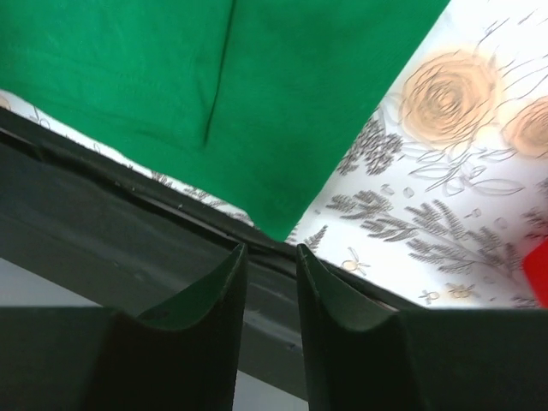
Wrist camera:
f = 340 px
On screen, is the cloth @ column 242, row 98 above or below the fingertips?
In the camera image, the cloth @ column 242, row 98 is above the fingertips.

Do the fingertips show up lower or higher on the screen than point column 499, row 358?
The fingertips are higher in the frame.

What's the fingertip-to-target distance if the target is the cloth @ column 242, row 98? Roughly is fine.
It's 8 cm.

